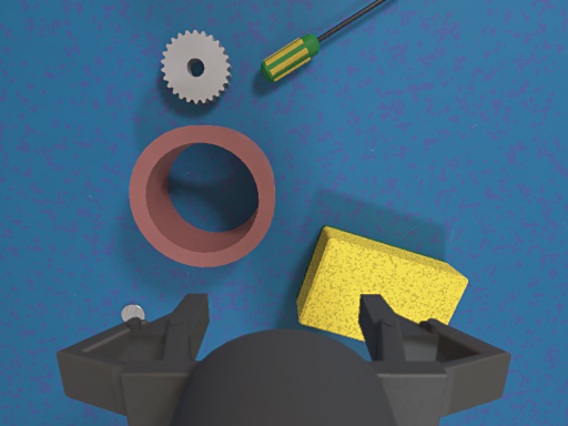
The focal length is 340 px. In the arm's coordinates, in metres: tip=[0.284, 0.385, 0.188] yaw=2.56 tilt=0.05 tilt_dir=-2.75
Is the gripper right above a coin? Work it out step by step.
Coin: pixel (132, 312)
Where the gripper would land: (279, 219)
Offset right in the picture ≈ -0.130 m
Offset up in the picture ≈ -0.083 m
Picture right, in the arm's axes = (cos(yaw), sin(yaw)) = (cos(2.56), sin(2.56)) = (-0.836, 0.549)
Picture up, in the arm's axes = (-sin(yaw), cos(yaw)) = (-0.549, -0.836)
Move = offset right · picture right + offset up · picture up = -0.130 · (-0.836, 0.549) + (-0.083) · (-0.549, -0.836) = (0.154, -0.002) m
Goal = tip + move = (0.284, 0.385) + (0.154, -0.002) = (0.438, 0.383) m
Length of the move = √(0.154² + (-0.002)²) = 0.154 m
Lined up (within 0.02 m)? 0.154 ≥ 0.02, so no
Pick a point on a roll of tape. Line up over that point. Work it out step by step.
Roll of tape: pixel (166, 219)
Where the gripper would land: (279, 219)
Offset right in the picture ≈ -0.085 m
Offset up in the picture ≈ 0.009 m
Picture right, in the arm's axes = (cos(yaw), sin(yaw)) = (cos(2.56), sin(2.56)) = (-0.836, 0.549)
Picture up, in the arm's axes = (-sin(yaw), cos(yaw)) = (-0.549, -0.836)
Move = offset right · picture right + offset up · picture up = -0.085 · (-0.836, 0.549) + 0.009 · (-0.549, -0.836) = (0.066, -0.054) m
Goal = tip + move = (0.284, 0.385) + (0.066, -0.054) = (0.350, 0.331) m
Length of the move = √(0.066² + (-0.054)²) = 0.085 m
Already lined up (within 0.02 m)? 0.085 ≥ 0.02, so no
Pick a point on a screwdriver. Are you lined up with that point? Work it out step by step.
Screwdriver: pixel (303, 49)
Where the gripper would land: (279, 219)
Offset right in the picture ≈ 0.016 m
Offset up in the picture ≈ 0.128 m
Picture right, in the arm's axes = (cos(yaw), sin(yaw)) = (cos(2.56), sin(2.56)) = (-0.836, 0.549)
Picture up, in the arm's axes = (-sin(yaw), cos(yaw)) = (-0.549, -0.836)
Move = offset right · picture right + offset up · picture up = 0.016 · (-0.836, 0.549) + 0.128 · (-0.549, -0.836) = (-0.084, -0.098) m
Goal = tip + move = (0.284, 0.385) + (-0.084, -0.098) = (0.200, 0.287) m
Length of the move = √((-0.084)² + (-0.098)²) = 0.129 m
Lined up (within 0.02 m)? 0.129 ≥ 0.02, so no
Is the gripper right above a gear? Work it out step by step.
Gear: pixel (184, 61)
Where the gripper would land: (279, 219)
Offset right in the picture ≈ -0.067 m
Offset up in the picture ≈ 0.121 m
Picture right, in the arm's axes = (cos(yaw), sin(yaw)) = (cos(2.56), sin(2.56)) = (-0.836, 0.549)
Picture up, in the arm's axes = (-sin(yaw), cos(yaw)) = (-0.549, -0.836)
Move = offset right · picture right + offset up · picture up = -0.067 · (-0.836, 0.549) + 0.121 · (-0.549, -0.836) = (-0.010, -0.138) m
Goal = tip + move = (0.284, 0.385) + (-0.010, -0.138) = (0.274, 0.247) m
Length of the move = √((-0.010)² + (-0.138)²) = 0.138 m
Lined up (within 0.02 m)? 0.138 ≥ 0.02, so no
